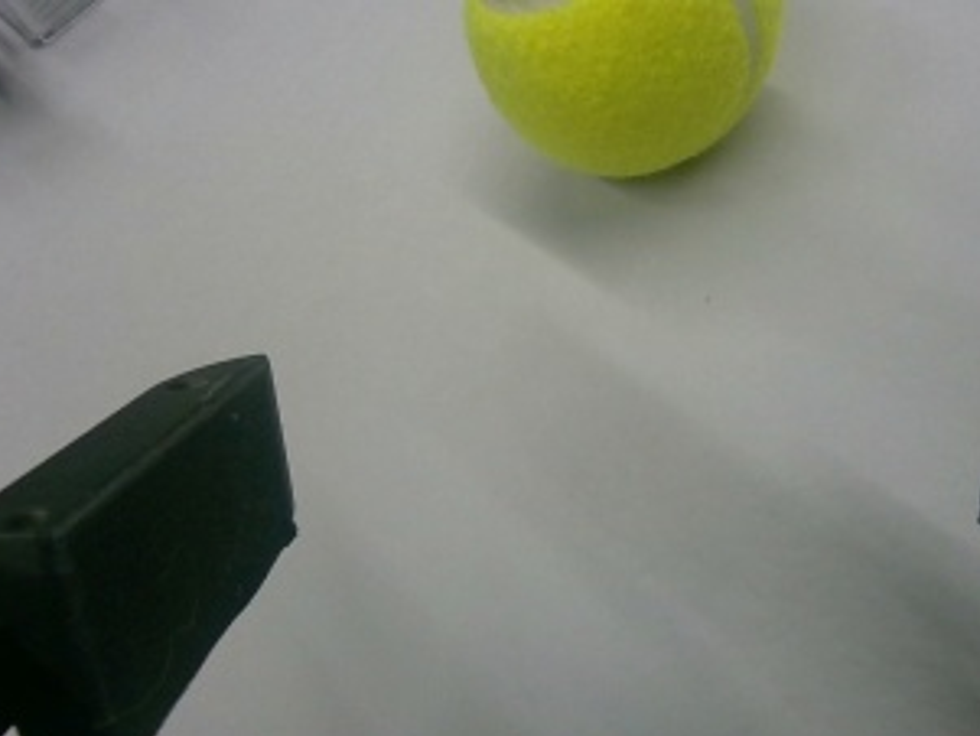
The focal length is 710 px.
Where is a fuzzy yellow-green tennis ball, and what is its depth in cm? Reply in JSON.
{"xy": [623, 76], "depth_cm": 12.9}
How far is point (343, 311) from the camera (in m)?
0.181
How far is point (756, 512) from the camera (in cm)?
12.8
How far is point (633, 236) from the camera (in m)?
0.166
